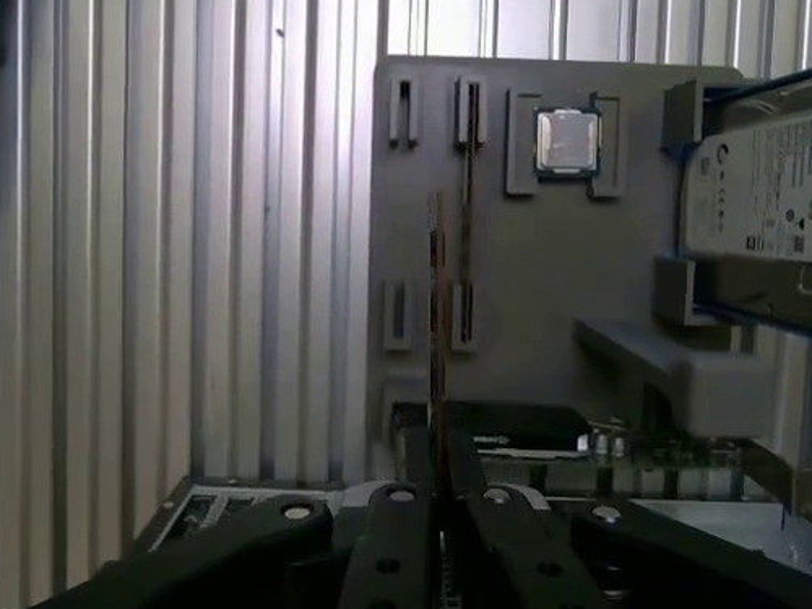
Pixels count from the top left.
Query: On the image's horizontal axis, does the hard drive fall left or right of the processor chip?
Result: Right
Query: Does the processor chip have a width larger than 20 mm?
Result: Yes
